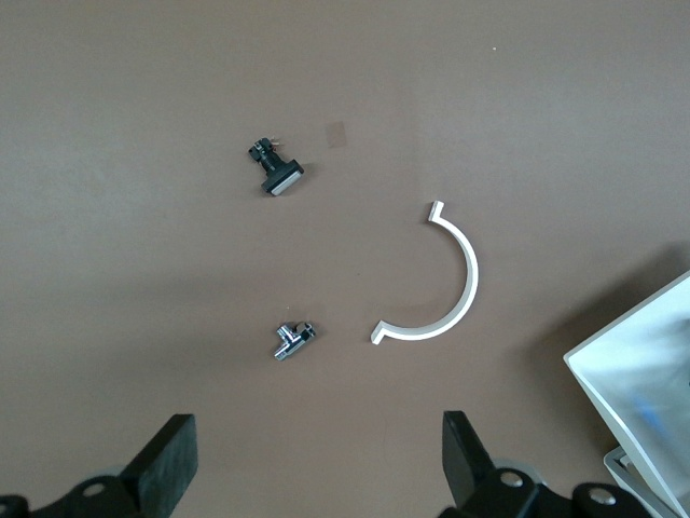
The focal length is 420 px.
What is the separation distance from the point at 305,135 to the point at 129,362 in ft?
1.210

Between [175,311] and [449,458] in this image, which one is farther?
[175,311]

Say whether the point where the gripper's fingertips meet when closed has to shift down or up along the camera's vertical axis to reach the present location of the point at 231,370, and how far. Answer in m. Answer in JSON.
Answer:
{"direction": "down", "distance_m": 0.078}

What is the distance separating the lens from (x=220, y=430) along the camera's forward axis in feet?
1.829

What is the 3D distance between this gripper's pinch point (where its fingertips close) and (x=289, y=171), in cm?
36.7

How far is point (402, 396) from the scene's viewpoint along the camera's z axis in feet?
1.817

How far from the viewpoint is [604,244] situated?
0.528m

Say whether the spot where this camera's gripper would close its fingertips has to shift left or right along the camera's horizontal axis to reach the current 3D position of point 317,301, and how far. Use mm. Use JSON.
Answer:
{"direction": "left", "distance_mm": 29}

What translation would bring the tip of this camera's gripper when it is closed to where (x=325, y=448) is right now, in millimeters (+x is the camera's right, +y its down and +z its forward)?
(-21, 187, 399)

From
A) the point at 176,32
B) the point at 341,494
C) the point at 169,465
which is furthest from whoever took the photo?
the point at 341,494

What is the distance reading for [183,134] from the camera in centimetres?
50.1

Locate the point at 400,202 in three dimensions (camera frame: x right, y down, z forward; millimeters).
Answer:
(64, -76, 517)

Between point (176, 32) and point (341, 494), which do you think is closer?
point (176, 32)

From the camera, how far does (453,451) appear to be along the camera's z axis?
5.26 inches

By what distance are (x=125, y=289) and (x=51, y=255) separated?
10.1 centimetres

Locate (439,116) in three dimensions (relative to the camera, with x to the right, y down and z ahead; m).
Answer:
(0.110, -0.178, 0.502)

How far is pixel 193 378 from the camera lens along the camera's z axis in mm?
546

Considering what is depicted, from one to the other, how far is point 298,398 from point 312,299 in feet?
0.446

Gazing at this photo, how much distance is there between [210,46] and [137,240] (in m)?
0.249

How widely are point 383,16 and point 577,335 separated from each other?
0.466 metres

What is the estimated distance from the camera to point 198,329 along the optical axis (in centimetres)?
53.7

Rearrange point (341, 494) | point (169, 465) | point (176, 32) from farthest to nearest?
point (341, 494) → point (176, 32) → point (169, 465)

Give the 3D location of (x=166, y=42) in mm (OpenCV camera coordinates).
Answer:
(-213, -259, 486)

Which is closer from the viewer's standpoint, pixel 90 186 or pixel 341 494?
pixel 90 186

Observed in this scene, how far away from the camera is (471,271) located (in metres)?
0.517

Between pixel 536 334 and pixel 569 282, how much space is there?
7.9 cm

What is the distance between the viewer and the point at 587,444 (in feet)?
1.863
